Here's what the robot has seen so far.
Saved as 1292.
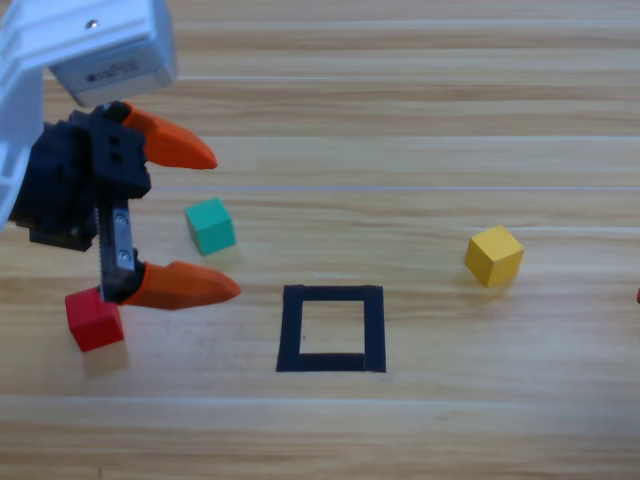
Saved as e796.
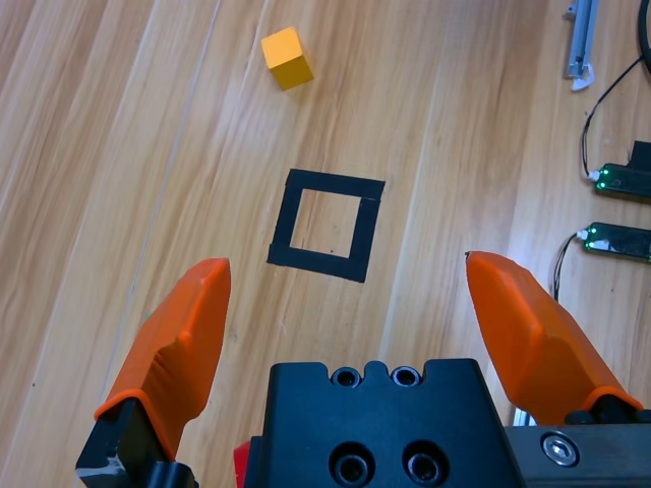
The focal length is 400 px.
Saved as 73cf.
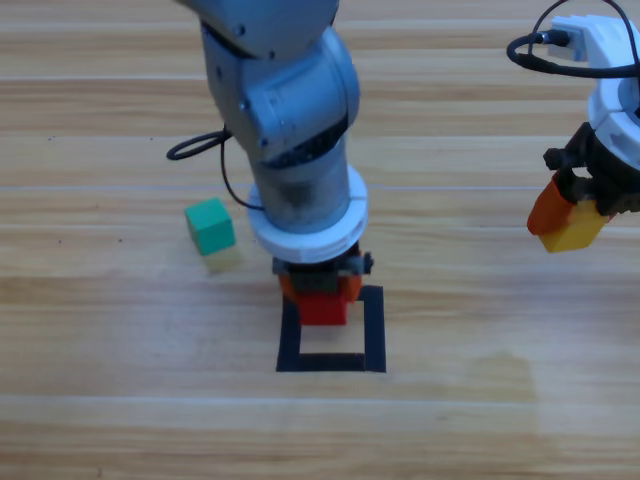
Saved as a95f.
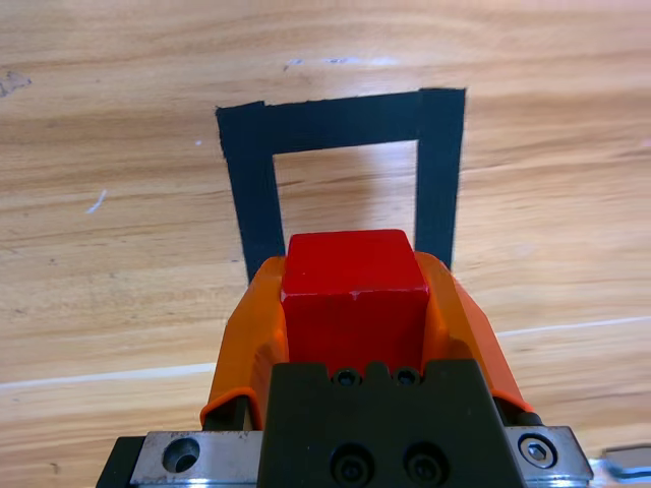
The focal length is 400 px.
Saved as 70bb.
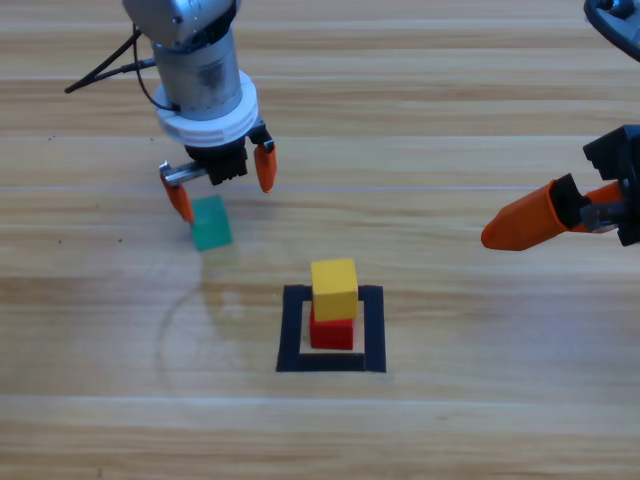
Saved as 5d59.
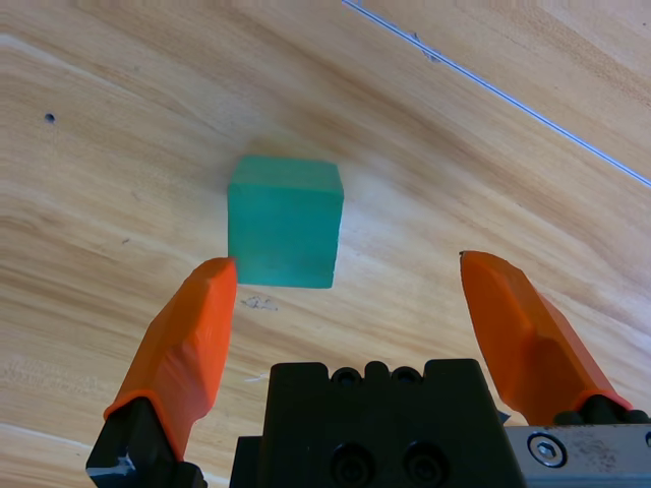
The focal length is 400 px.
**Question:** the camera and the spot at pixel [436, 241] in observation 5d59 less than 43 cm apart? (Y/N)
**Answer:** Y

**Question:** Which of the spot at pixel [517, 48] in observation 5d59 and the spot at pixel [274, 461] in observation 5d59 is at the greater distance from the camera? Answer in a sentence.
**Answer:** Of the spot at pixel [517, 48] in observation 5d59 and the spot at pixel [274, 461] in observation 5d59, the more distant from the viewpoint is the spot at pixel [517, 48] in observation 5d59.

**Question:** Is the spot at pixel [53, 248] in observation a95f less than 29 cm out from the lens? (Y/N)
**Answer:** Y

